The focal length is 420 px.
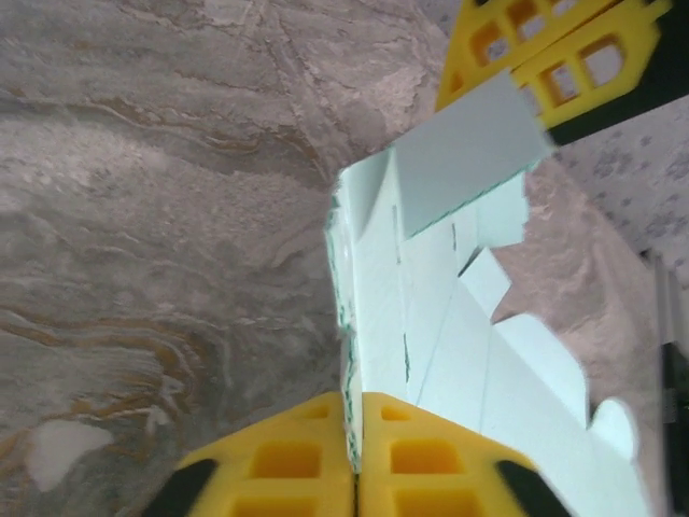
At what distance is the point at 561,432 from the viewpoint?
0.271m

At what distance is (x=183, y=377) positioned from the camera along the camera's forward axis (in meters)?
0.159

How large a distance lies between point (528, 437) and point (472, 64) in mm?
215

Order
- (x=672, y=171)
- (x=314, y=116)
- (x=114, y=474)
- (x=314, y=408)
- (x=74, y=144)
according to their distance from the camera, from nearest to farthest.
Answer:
(x=314, y=408) → (x=114, y=474) → (x=74, y=144) → (x=314, y=116) → (x=672, y=171)

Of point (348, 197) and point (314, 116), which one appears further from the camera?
point (314, 116)

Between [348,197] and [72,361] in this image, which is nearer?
[348,197]

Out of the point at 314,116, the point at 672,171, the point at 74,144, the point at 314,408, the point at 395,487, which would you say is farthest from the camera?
the point at 672,171

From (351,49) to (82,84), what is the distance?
0.806ft

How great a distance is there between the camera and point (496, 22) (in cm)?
11.6

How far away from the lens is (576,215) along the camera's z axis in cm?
49.1

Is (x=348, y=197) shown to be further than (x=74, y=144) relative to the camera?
No

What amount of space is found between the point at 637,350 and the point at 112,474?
1.458 ft

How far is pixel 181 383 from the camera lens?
15.7cm

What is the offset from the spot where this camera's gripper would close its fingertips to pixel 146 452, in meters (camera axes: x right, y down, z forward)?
(-0.069, 0.030, 0.048)

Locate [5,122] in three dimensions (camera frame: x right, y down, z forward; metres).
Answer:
(-0.139, -0.055, 0.169)

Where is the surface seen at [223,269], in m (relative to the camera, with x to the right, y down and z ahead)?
(-0.057, 0.005, 0.192)

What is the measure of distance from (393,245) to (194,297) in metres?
0.101

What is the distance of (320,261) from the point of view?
0.749 ft

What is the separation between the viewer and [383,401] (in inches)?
3.32

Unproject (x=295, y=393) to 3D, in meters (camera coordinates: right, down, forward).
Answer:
(-0.023, 0.058, 0.182)

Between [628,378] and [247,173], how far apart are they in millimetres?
358

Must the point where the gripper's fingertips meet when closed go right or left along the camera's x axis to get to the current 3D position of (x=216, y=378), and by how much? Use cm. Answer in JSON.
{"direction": "left", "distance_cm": 5.4}

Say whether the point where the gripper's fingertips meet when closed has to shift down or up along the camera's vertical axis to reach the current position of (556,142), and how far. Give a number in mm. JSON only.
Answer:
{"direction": "up", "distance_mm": 68}

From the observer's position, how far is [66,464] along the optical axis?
12.7cm

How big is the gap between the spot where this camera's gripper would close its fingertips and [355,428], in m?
0.024

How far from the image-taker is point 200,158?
21.7cm

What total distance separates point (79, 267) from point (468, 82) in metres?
0.152
